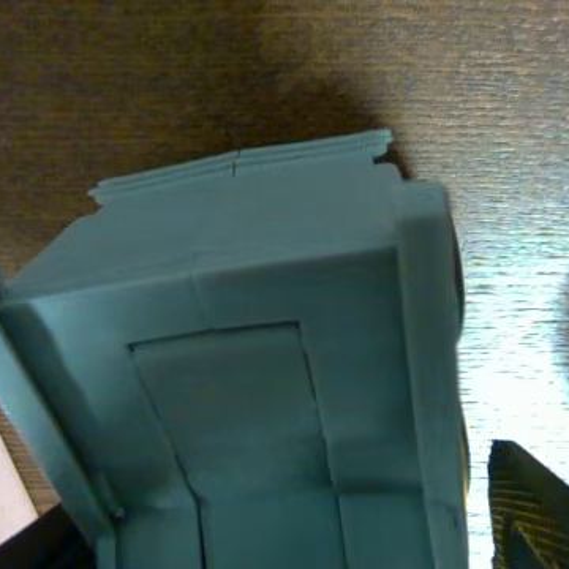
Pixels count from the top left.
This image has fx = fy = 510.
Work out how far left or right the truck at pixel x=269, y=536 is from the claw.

Left by 0.6 cm

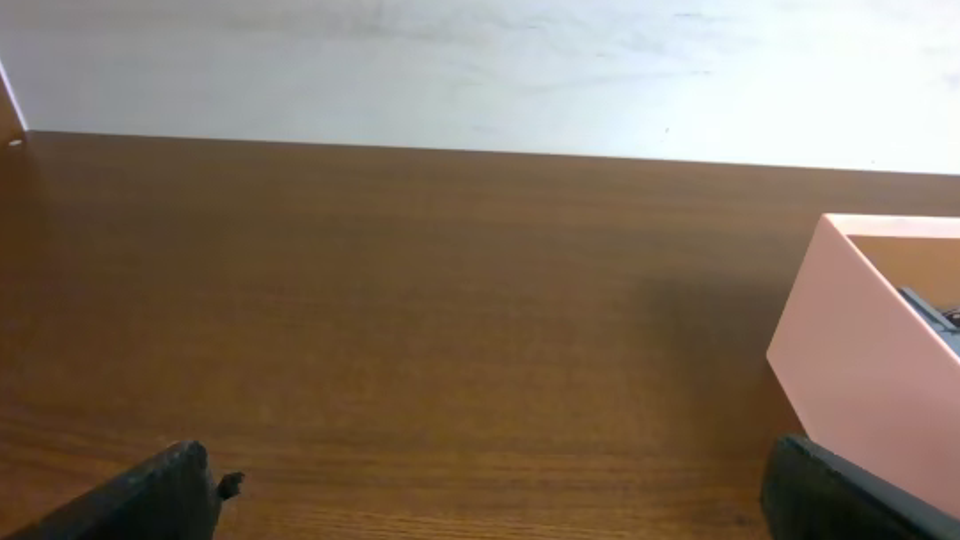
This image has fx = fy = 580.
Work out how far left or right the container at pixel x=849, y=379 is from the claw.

Right by 16.9 cm

